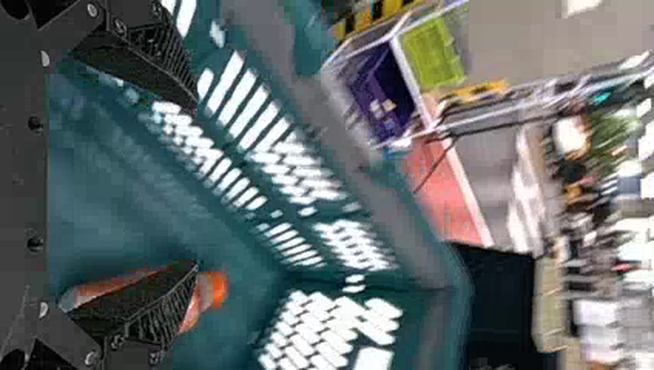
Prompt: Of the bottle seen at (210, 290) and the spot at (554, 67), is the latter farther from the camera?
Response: Yes.

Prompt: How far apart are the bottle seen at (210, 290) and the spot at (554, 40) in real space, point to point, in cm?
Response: 188.1 centimetres.

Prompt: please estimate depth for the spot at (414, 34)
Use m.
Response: 1.524 metres.

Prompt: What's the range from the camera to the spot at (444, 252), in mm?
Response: 295 millimetres.

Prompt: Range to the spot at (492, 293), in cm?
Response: 182.8 centimetres.

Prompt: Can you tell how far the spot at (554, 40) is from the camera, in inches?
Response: 61.6 inches.

